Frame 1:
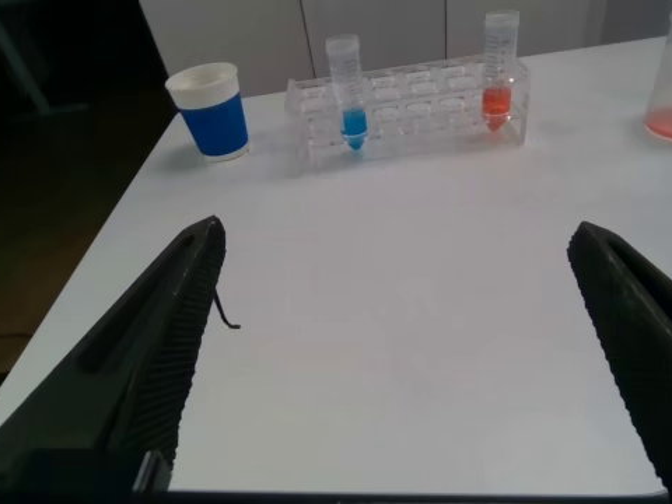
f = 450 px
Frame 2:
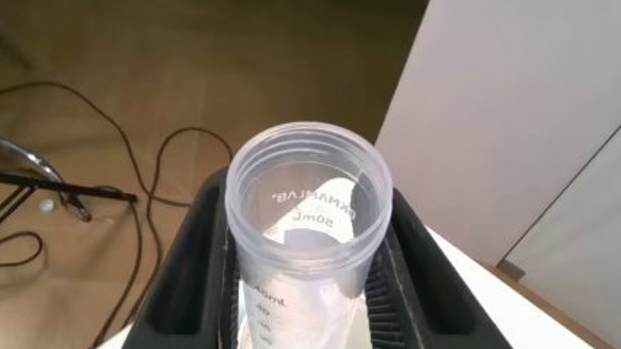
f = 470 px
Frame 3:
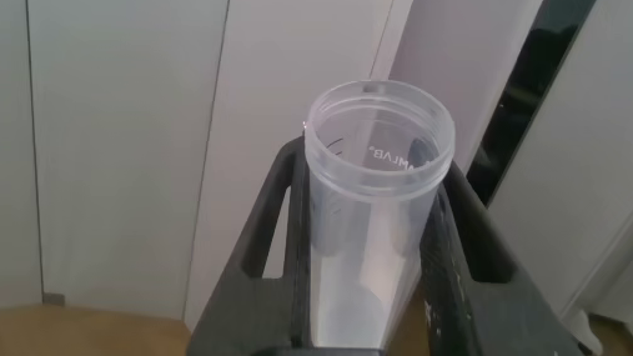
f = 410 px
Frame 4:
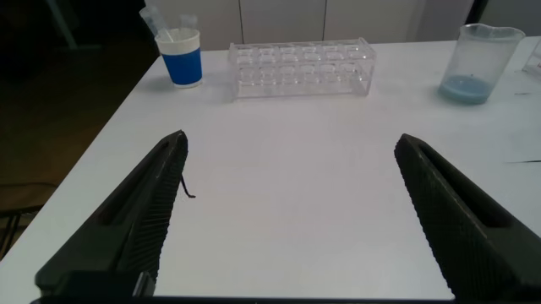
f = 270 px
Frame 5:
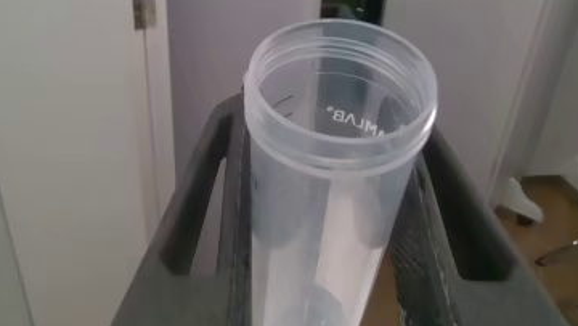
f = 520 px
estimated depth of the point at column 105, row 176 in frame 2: 133 centimetres
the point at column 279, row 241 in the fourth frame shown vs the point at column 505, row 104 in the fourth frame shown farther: the point at column 505, row 104 in the fourth frame shown
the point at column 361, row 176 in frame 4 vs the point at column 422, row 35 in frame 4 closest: the point at column 361, row 176 in frame 4
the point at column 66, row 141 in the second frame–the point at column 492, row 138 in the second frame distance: 119 centimetres
